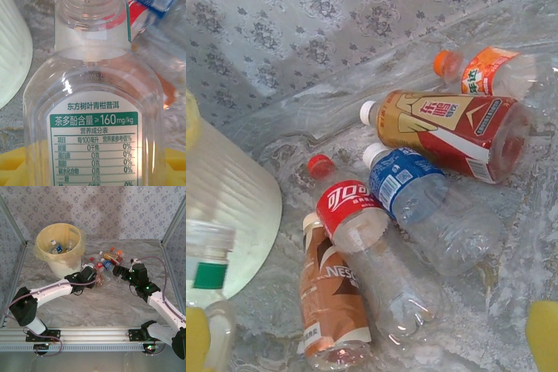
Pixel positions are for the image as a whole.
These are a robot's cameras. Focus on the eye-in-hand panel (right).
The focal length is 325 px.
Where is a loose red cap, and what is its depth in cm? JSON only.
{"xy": [319, 166], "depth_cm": 38.7}
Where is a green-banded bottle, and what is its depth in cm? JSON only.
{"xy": [195, 276], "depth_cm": 23.1}
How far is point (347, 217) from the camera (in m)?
0.304
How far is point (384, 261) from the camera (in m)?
0.296
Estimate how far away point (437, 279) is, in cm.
29.6
